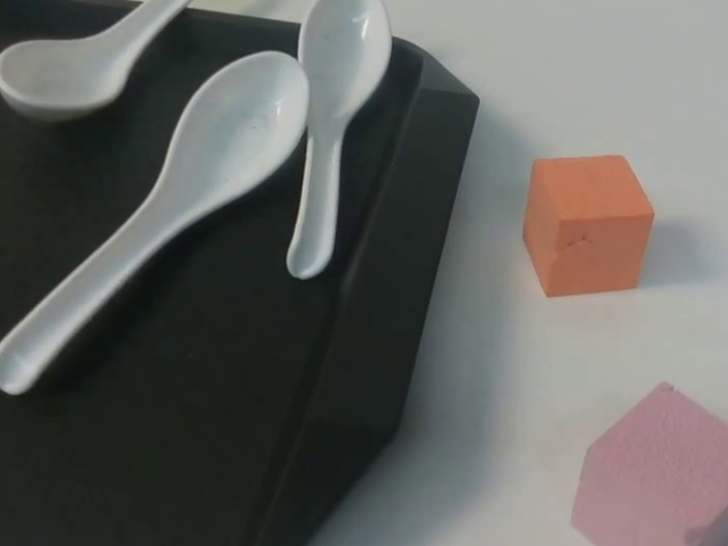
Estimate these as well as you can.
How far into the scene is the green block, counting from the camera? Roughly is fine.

Can't see any green block.

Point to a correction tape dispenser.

Correction tape dispenser not visible.

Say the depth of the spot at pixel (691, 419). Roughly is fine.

0.22 m.

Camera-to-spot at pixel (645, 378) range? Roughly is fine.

0.28 m.

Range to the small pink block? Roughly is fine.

0.21 m.

